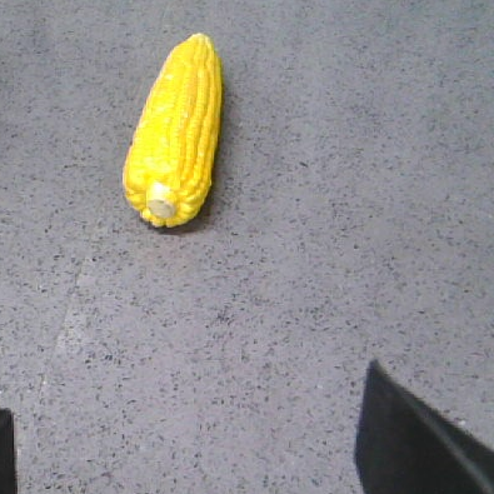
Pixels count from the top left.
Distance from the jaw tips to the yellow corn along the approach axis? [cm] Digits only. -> 24.4
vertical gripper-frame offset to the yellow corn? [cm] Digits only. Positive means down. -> -0.9
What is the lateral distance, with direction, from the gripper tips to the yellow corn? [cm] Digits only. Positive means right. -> -0.4
